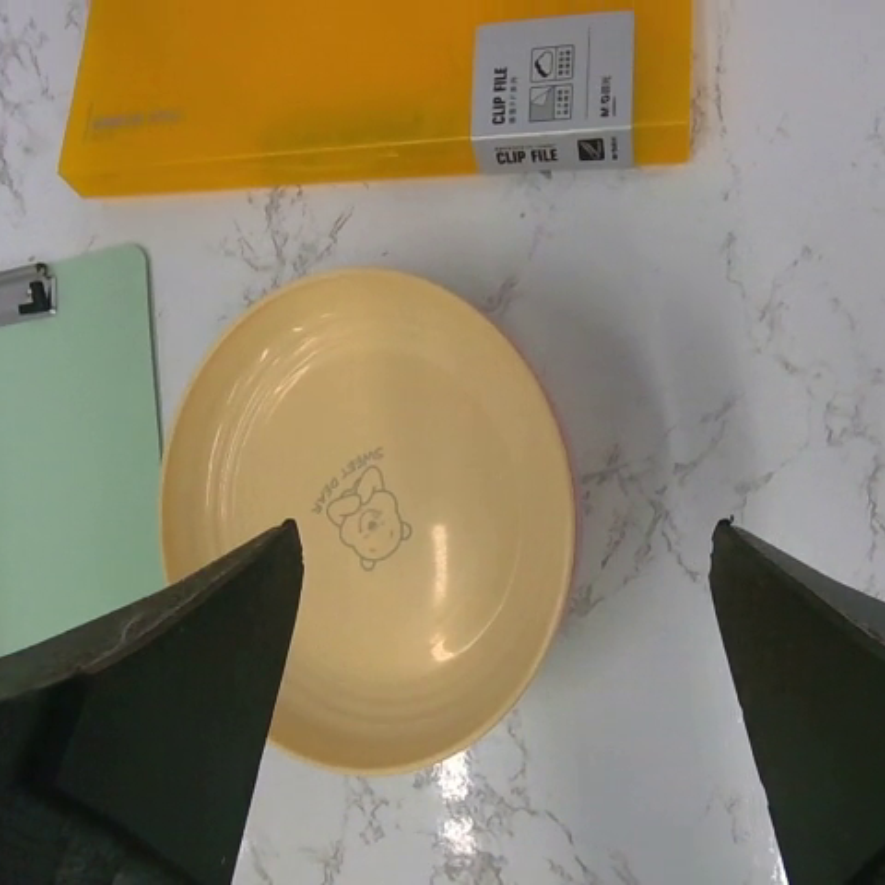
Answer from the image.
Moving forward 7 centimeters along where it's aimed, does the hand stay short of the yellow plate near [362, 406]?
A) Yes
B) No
A) Yes

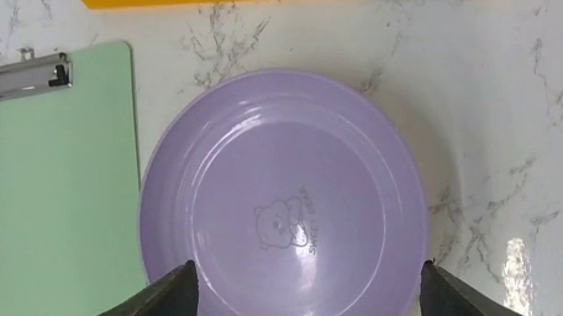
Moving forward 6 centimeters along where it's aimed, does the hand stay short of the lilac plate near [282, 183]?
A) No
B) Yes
B) Yes

